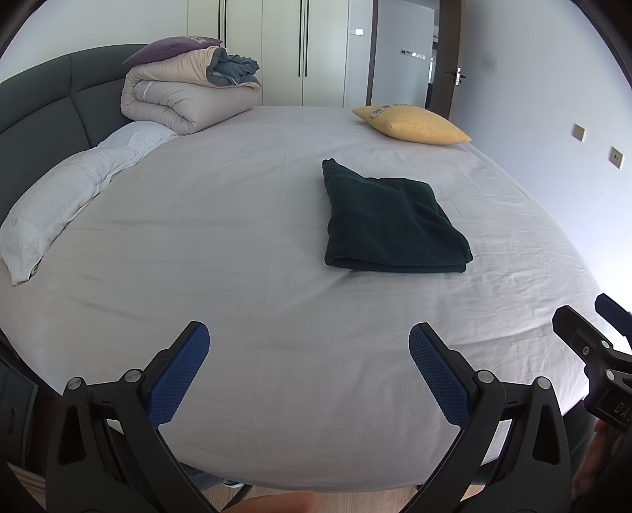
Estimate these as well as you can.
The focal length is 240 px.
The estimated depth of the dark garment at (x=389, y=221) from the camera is 393 millimeters.
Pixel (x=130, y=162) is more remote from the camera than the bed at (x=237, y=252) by 282 millimeters.
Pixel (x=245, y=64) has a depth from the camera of 1002 millimeters.
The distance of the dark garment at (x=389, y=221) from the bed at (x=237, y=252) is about 257 millimeters.
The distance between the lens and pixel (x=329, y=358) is 271 millimeters.
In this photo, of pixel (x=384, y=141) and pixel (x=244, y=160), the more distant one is pixel (x=384, y=141).
